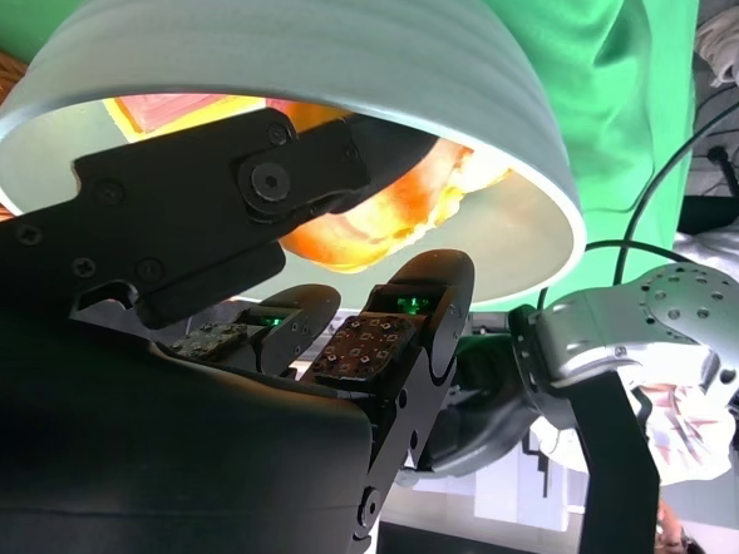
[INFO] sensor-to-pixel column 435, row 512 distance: 5532 millimetres.
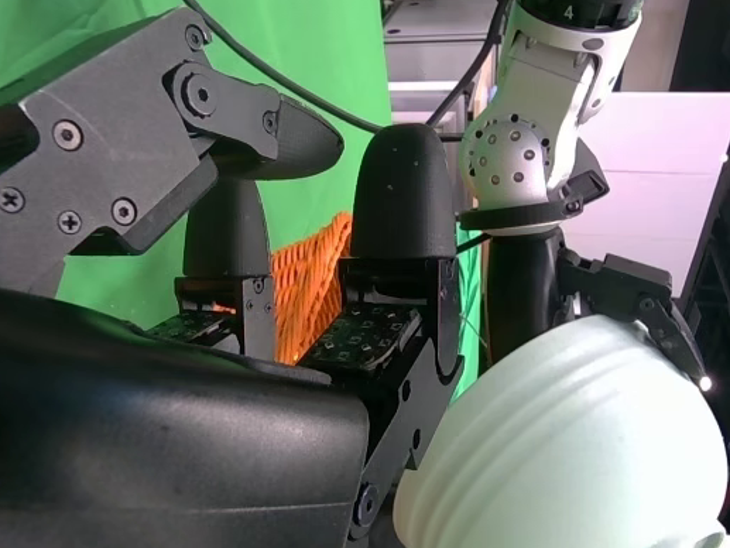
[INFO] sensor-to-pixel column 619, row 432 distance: 249 millimetres.
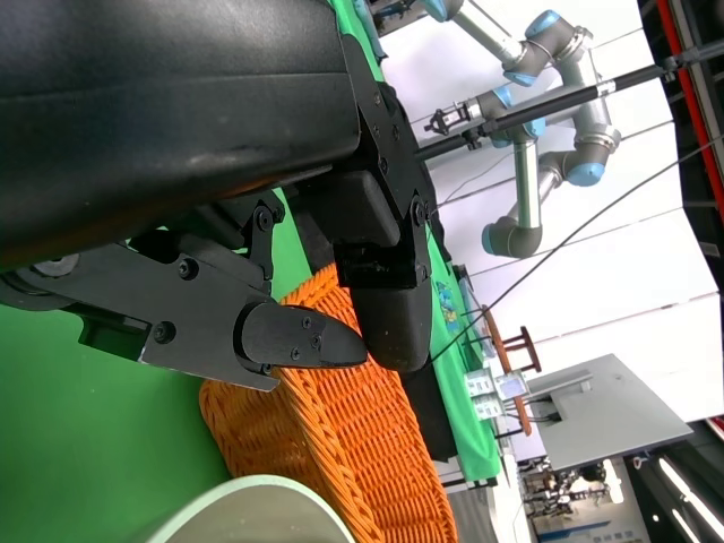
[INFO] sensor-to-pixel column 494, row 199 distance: 1912 millimetres.
